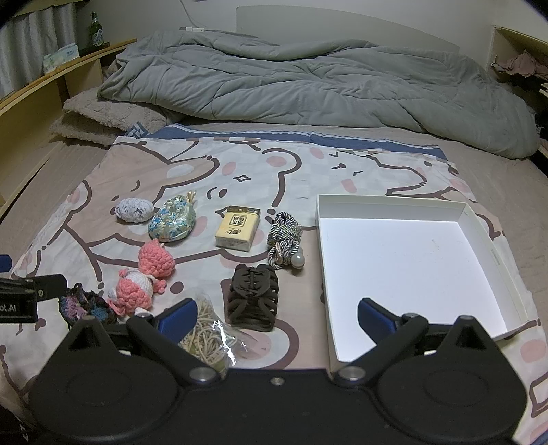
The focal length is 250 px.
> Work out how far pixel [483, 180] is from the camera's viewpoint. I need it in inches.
Roughly 22.6 in from the viewpoint.
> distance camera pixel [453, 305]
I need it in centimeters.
31.3 cm, roughly.
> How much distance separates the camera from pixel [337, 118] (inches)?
Its depth is about 28.6 in.
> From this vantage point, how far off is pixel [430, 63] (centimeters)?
I'd say 77.8 cm.
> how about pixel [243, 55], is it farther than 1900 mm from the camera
no
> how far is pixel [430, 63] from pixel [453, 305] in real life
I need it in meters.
Somewhere around 1.063 m.
